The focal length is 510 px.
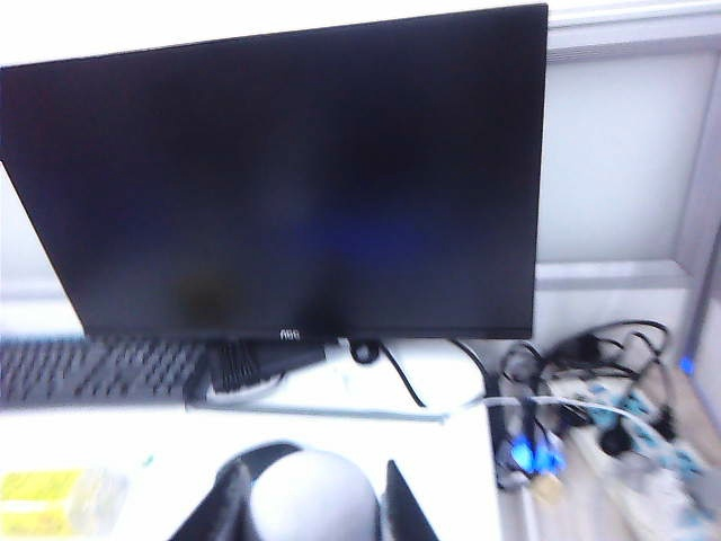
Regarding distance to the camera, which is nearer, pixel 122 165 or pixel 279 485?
pixel 279 485

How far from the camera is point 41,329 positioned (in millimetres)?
784

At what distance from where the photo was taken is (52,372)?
689 millimetres

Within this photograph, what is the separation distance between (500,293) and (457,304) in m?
0.046

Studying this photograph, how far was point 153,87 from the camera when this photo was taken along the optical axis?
1.524 ft

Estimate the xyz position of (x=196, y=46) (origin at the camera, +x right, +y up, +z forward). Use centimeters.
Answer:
(-14.7, 19.1, 44.4)

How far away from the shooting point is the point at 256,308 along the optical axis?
0.585 meters

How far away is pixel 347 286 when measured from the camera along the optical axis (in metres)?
0.547

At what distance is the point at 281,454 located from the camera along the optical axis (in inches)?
20.74

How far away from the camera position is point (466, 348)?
2.180ft

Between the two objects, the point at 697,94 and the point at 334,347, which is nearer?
the point at 697,94

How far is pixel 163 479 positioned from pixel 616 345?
555mm

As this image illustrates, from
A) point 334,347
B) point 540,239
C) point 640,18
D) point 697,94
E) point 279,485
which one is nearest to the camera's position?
point 279,485

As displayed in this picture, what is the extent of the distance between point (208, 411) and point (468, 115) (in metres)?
0.459

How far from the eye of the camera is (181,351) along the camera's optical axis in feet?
2.288

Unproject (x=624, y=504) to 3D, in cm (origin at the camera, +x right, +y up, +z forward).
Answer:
(25.7, -23.5, 51.3)

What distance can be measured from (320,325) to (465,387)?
0.631 feet

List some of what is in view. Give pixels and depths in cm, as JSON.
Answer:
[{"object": "keyboard", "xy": [91, 365], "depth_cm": 69.3}]
